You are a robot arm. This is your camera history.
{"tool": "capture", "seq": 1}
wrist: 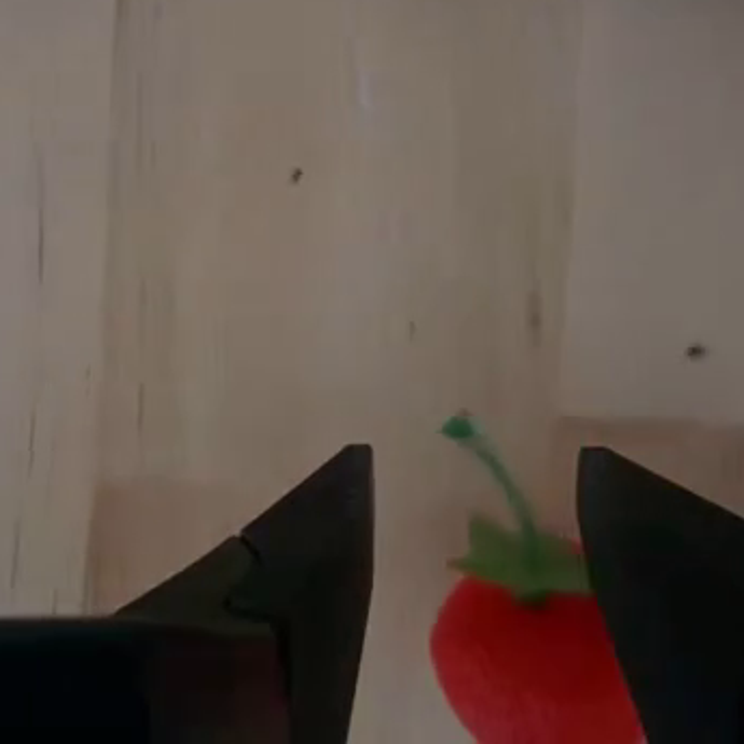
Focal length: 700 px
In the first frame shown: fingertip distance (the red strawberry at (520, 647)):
1.7 inches.
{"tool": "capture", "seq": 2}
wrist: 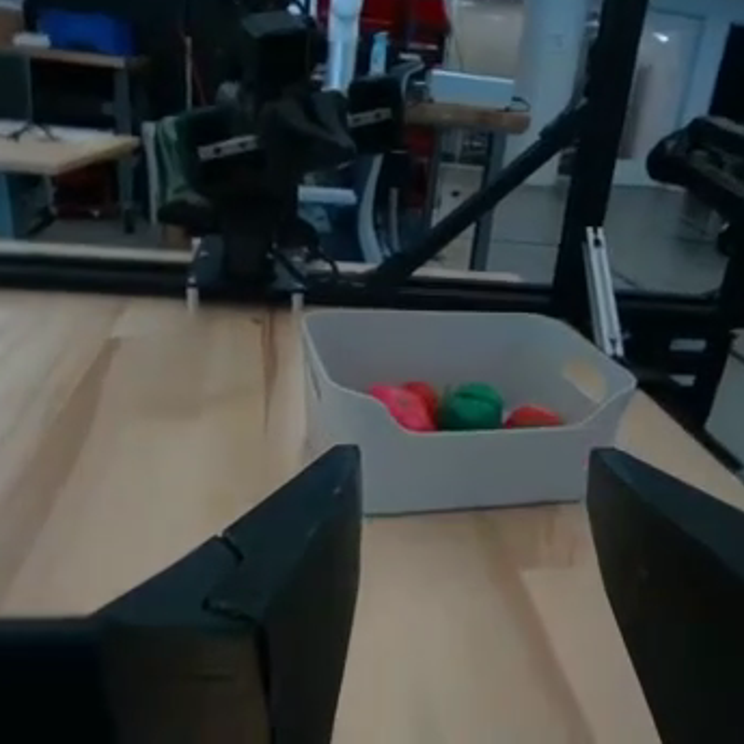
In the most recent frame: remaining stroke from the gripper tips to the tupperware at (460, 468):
10.5 inches.
